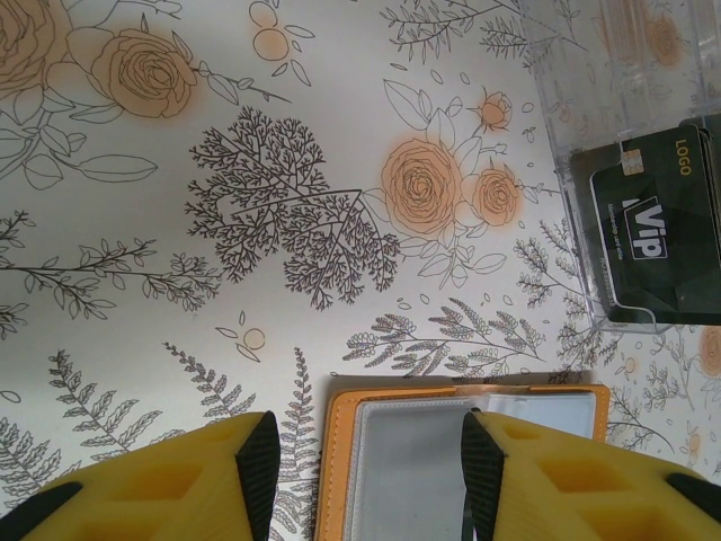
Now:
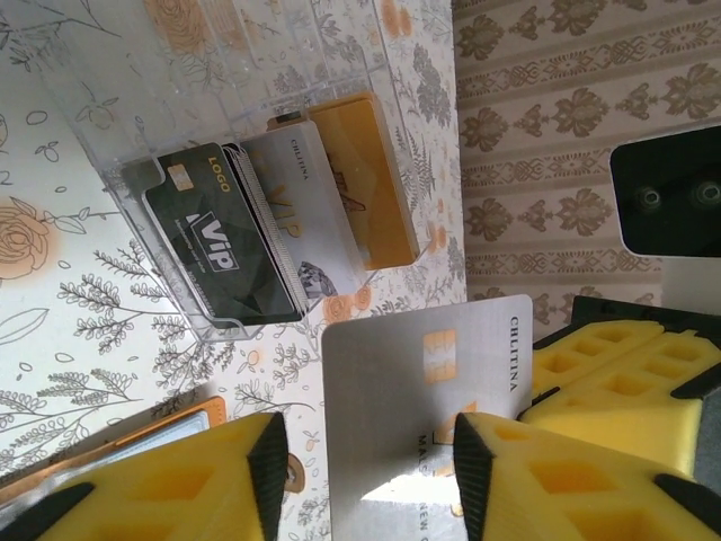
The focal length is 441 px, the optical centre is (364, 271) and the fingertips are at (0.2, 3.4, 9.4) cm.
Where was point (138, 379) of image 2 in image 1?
[546, 341]
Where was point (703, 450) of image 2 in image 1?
out of view
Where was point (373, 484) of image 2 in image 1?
out of view
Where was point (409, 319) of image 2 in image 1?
out of view
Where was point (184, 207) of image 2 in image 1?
[623, 192]
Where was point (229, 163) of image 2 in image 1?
[700, 146]
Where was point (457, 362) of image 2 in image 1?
out of view
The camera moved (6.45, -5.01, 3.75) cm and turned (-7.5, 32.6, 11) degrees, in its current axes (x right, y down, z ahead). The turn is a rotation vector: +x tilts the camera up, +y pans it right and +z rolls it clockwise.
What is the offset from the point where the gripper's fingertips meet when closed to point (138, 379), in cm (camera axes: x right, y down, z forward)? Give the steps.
Match in image 1: (546, 341)
Lens distortion: small
Without the rotation = (546, 341) rotated by (7.5, -32.6, -11) degrees = (289, 269)
Disparity in x = 289 - 138 = 151 px
Pixels from centre = 289 - 364 = -75 px
Depth = (focal length * move right - pixels from centre * move ahead) / disparity = (441 * 6.45 - (-75) * 3.75) / 151 = (2844.45 - (-281.25)) / 151 = 3125.7 / 151 = 20.7 cm
Right of the camera: about -10.8 cm
Down from the camera: about 5.1 cm
From the fingertips = (right, down, depth) - fingertips = (-10.8, 5.1, 20.7) - (0.2, 3.4, 9.4) = (-11.0, 1.7, 11.3) cm
Would the fingertips close on that exact spot? no
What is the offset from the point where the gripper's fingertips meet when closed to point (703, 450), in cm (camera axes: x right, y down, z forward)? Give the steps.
Match in image 1: out of view, so can't triangulate
Estimated depth: about 9.6 cm
Right of the camera = (x - centre x) * depth / focal length = (703 - 364) * 9.6 / 441 = 7.4 cm
Down from the camera = (y - centre y) * depth / focal length = (450 - 271) * 9.6 / 441 = 3.9 cm
From the fingertips = (right, down, depth) - fingertips = (7.4, 3.9, 9.6) - (0.2, 3.4, 9.4) = (7.2, 0.5, 0.2) cm
Would the fingertips close on that exact spot? no
